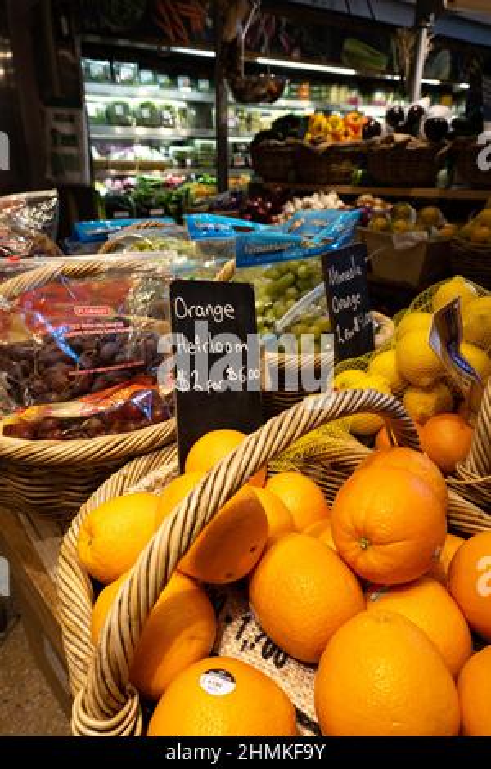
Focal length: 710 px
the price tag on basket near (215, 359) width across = 8 centimeters
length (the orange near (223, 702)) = 8 centimeters
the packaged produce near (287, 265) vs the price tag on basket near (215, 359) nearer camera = the price tag on basket
